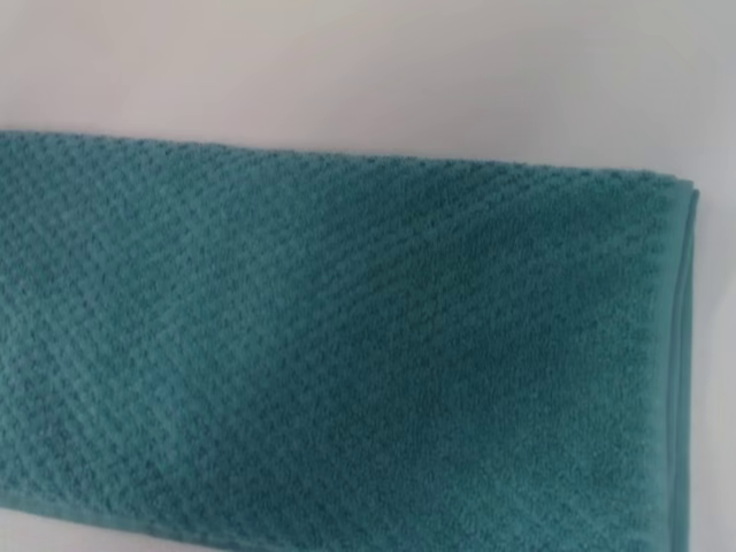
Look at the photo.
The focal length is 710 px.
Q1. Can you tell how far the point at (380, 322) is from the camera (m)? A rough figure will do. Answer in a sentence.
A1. It's about 0.29m away.

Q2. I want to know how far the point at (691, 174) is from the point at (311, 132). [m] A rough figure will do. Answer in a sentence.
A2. I get 0.16m.

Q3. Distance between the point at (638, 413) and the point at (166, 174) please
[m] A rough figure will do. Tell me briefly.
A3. About 0.22m apart.

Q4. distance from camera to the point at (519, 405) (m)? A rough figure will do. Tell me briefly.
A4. Looks like 0.28m.

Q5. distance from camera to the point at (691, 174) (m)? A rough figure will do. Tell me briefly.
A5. Looks like 0.29m.

